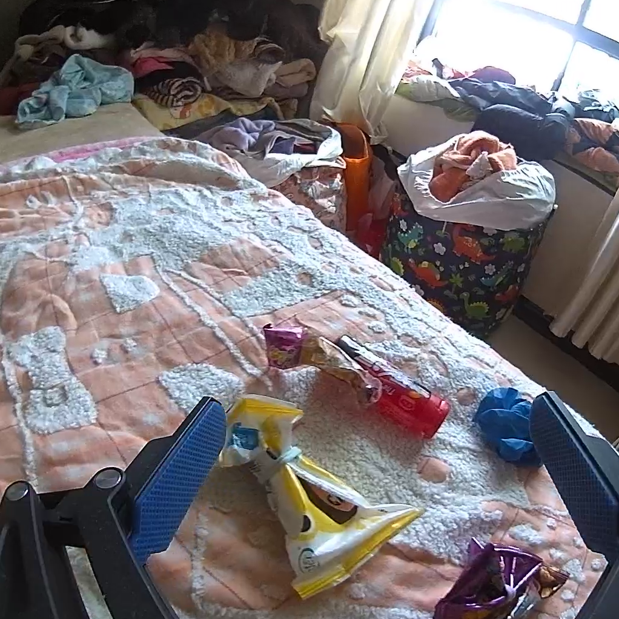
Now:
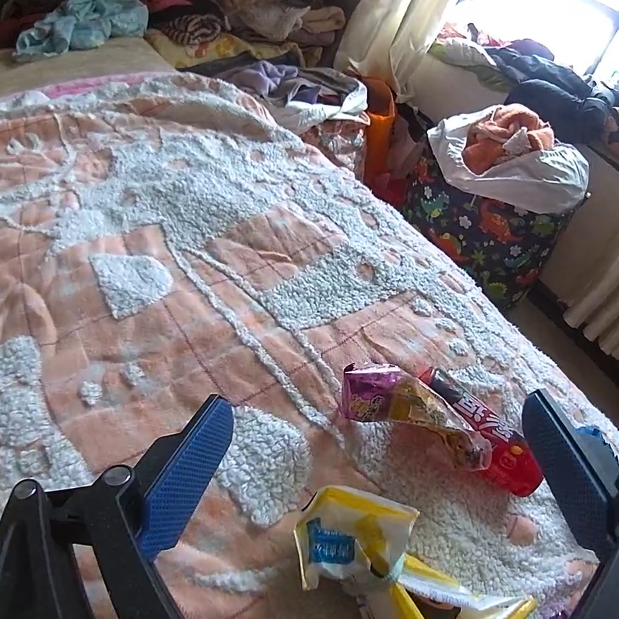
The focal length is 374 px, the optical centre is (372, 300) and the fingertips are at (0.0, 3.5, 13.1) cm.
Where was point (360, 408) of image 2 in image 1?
[278, 357]
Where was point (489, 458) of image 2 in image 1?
[379, 393]
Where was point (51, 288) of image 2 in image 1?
[72, 296]
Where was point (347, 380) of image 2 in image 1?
[267, 337]
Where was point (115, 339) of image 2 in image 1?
[117, 325]
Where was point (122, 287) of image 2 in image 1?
[123, 294]
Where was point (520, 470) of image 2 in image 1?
[420, 411]
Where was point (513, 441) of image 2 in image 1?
[410, 388]
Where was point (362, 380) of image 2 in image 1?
[276, 335]
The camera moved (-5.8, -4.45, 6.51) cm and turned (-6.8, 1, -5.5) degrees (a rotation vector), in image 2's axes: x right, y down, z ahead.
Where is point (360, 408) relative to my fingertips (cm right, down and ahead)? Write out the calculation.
Match in image 1: (278, 357)
Lens distortion: small
Corrected for the turn = (278, 357) rotated by (6.8, -1, 5.5) degrees = (269, 303)
Disparity in y = 303 − 408 = -105 px
Pixels from centre = 303 − 300 = 3 px
Depth = (focal length × move down − pixels from centre × move ahead) / disparity = (374 × (-4.45) − 3 × 6.51) / (-105) = (-1664.3 − 19.53) / (-105) = -1683.83 / (-105) = 16.0 cm
Right of the camera ≈ -0.5 cm
Down from the camera ≈ 4.8 cm
From the fingertips = (right, down, depth) − fingertips = (-0.5, 4.8, 16.0) − (0.0, 3.5, 13.1) = (-0.5, 1.3, 2.9) cm
Between the fingers? no
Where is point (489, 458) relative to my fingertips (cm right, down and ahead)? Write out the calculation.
Match in image 1: (379, 393)
Lens distortion: too large to triangulate
Estimated depth ≈ 15.8 cm
Right of the camera ≈ 5.5 cm
Down from the camera ≈ 7.4 cm
From the fingertips = (right, down, depth) − fingertips = (5.5, 7.4, 15.8) − (0.0, 3.5, 13.1) = (5.5, 3.9, 2.7) cm
Between the fingers? no
